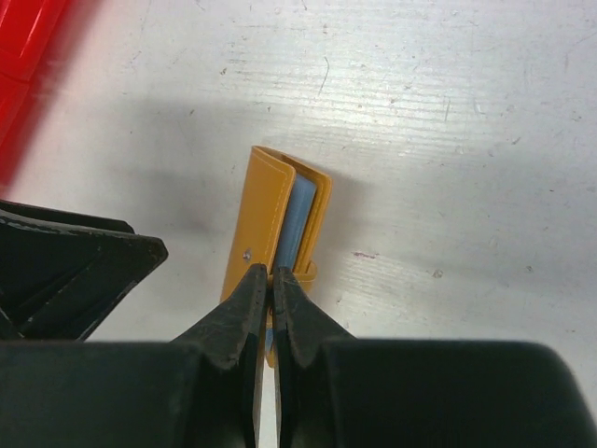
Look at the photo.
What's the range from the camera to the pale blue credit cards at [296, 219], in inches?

It's roughly 7.0in from the lens.

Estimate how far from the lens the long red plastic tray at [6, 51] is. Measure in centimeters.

Its depth is about 25.1cm.

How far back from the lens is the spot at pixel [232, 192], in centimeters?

The spot at pixel [232, 192] sits about 26.0cm away.

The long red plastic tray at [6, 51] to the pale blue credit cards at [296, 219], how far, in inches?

approx 9.1in

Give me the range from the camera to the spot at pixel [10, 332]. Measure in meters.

Roughly 0.150m from the viewpoint.

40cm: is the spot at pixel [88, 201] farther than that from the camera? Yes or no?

no

